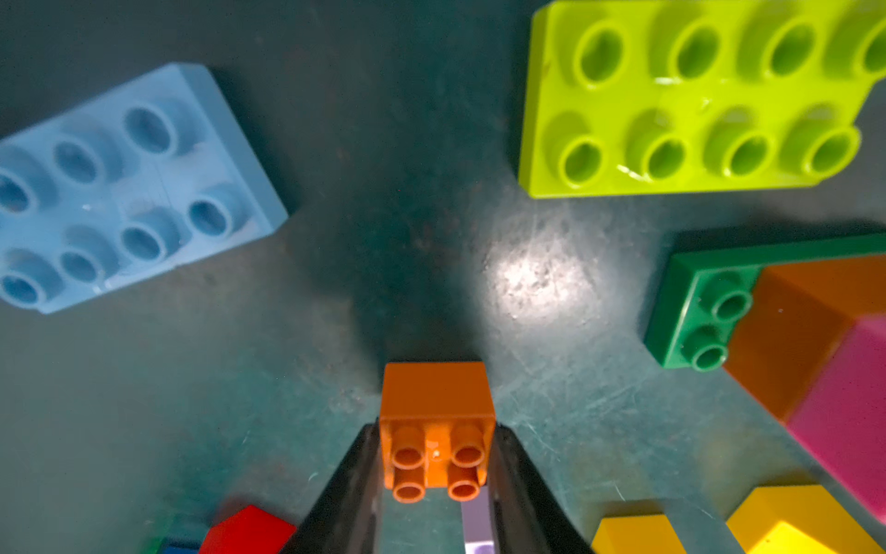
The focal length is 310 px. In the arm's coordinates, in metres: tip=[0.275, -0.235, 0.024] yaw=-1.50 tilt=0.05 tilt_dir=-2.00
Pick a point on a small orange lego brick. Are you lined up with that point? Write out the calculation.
Small orange lego brick: at (437, 407)
Where the gripper would land: (438, 445)
Error right in the picture ≈ 0.000 m
Error up in the picture ≈ 0.020 m
Picture right, in the arm's axes = (cos(yaw), sin(yaw)) = (cos(-1.50), sin(-1.50)) = (0.071, -0.997)
Picture up, in the arm's axes = (-sin(yaw), cos(yaw)) = (0.997, 0.071)
Move = error right × picture right + error up × picture up = 0.000 × (0.071, -0.997) + 0.020 × (0.997, 0.071) = (0.020, 0.001) m
Target = tip + move = (0.275, -0.235) + (0.020, 0.001) = (0.295, -0.234) m
Distance to move = √(0.020² + 0.001²) = 0.02002 m
Lined up (within 0.02 m)? 0.02002 ≥ 0.02, so no
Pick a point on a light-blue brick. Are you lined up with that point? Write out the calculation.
Light-blue brick: at (130, 188)
Where the gripper would land: (438, 445)
Error right in the picture ≈ -0.060 m
Error up in the picture ≈ 0.073 m
Picture right, in the arm's axes = (cos(yaw), sin(yaw)) = (cos(-1.50), sin(-1.50)) = (0.071, -0.997)
Picture up, in the arm's axes = (-sin(yaw), cos(yaw)) = (0.997, 0.071)
Move = error right × picture right + error up × picture up = -0.060 × (0.071, -0.997) + 0.073 × (0.997, 0.071) = (0.069, 0.065) m
Target = tip + move = (0.275, -0.235) + (0.069, 0.065) = (0.344, -0.170) m
Distance to move = √(0.069² + 0.065²) = 0.095 m
Lined up (within 0.02 m)? 0.095 ≥ 0.02, so no
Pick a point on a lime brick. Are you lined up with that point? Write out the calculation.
Lime brick: at (691, 100)
Where the gripper would land: (438, 445)
Error right in the picture ≈ 0.048 m
Error up in the picture ≈ 0.088 m
Picture right, in the arm's axes = (cos(yaw), sin(yaw)) = (cos(-1.50), sin(-1.50)) = (0.071, -0.997)
Picture up, in the arm's axes = (-sin(yaw), cos(yaw)) = (0.997, 0.071)
Move = error right × picture right + error up × picture up = 0.048 × (0.071, -0.997) + 0.088 × (0.997, 0.071) = (0.091, -0.042) m
Target = tip + move = (0.275, -0.235) + (0.091, -0.042) = (0.366, -0.277) m
Distance to move = √(0.091² + (-0.042)²) = 0.100 m
Lined up (within 0.02 m)? 0.100 ≥ 0.02, so no
